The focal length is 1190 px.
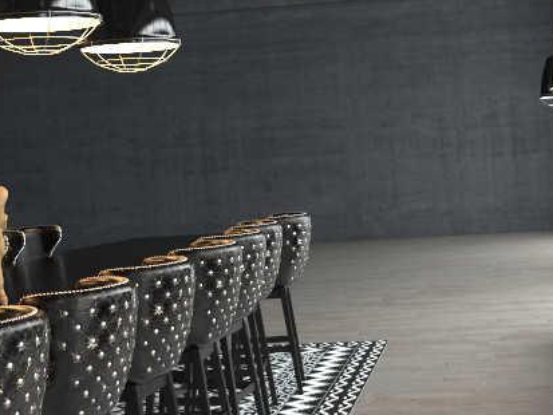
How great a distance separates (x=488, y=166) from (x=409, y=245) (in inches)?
85.8

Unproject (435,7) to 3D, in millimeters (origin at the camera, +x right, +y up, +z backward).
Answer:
(2517, 3163, -18597)

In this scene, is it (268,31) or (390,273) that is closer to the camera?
(390,273)

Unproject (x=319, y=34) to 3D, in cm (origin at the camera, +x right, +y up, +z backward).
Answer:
(69, 278, -1896)

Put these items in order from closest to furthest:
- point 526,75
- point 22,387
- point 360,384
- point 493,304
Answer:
point 22,387
point 360,384
point 493,304
point 526,75

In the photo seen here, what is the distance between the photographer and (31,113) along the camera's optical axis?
1991 cm

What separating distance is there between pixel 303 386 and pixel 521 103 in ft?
39.0

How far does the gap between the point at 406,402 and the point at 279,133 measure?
1258cm

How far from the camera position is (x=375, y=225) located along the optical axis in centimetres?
1896

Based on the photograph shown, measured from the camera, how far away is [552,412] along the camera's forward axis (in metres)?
6.30

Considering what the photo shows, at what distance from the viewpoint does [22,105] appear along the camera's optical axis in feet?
65.4

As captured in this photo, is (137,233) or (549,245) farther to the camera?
(137,233)

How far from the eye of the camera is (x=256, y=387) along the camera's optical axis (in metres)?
6.19

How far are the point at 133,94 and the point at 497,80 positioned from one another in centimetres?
591

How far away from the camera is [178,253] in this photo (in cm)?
507

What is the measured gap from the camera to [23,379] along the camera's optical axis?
3.09 m

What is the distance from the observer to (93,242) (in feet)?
65.1

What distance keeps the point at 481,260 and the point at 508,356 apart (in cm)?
664

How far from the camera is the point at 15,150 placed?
20.0 meters

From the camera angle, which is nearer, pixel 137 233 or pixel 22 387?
pixel 22 387

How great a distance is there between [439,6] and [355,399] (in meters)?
12.6

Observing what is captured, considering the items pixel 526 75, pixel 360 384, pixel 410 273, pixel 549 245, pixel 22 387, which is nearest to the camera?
pixel 22 387

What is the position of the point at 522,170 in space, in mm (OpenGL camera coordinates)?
(3879, 580, -18495)
